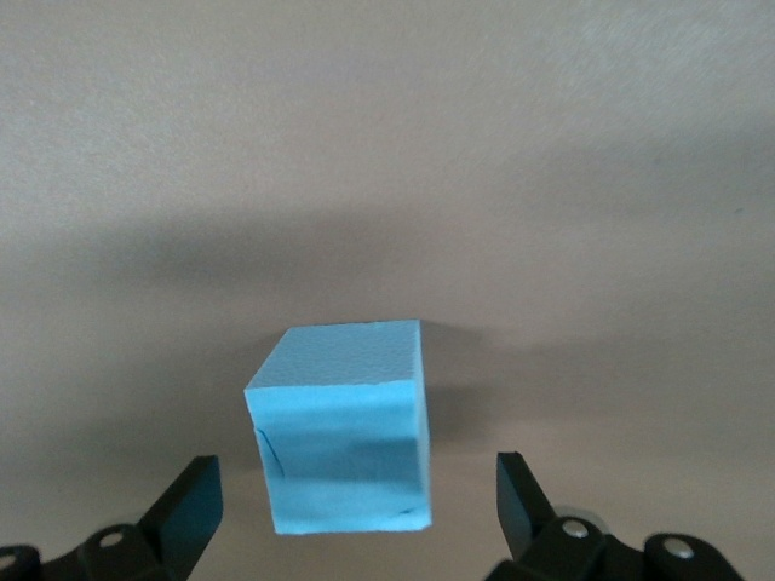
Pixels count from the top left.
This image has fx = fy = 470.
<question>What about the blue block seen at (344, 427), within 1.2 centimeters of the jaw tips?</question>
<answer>No</answer>
